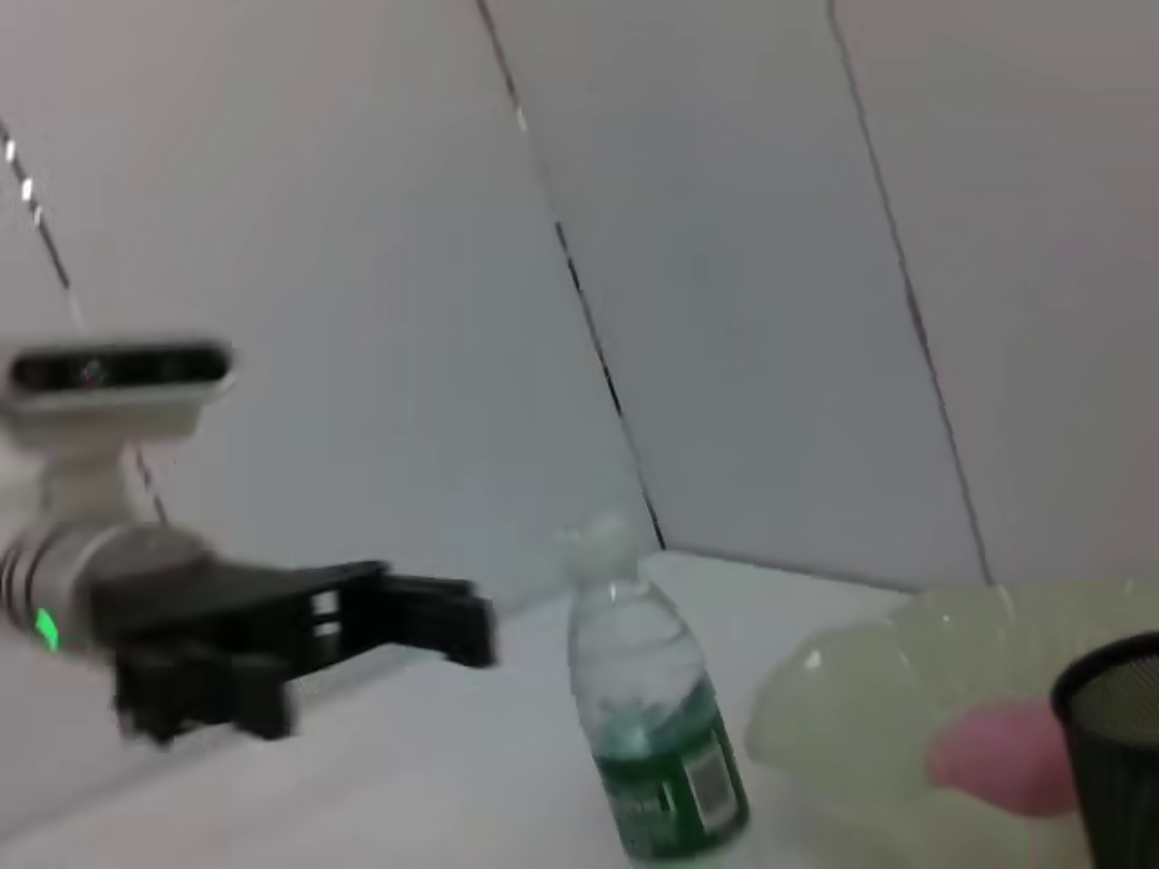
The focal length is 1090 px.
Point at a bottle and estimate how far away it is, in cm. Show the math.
Location: (641, 687)
Endpoints: (580, 719), (708, 680)
Span in pixels = sqrt((708 - 580)^2 + (719 - 680)^2) = 134 px
Actual span: about 5.8 cm
Distance = focal length * actual span / span in pixels = 1090 * 5.8 / 134 = 47.2 cm
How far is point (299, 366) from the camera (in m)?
0.910
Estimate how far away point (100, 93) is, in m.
0.835
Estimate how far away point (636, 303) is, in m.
0.930
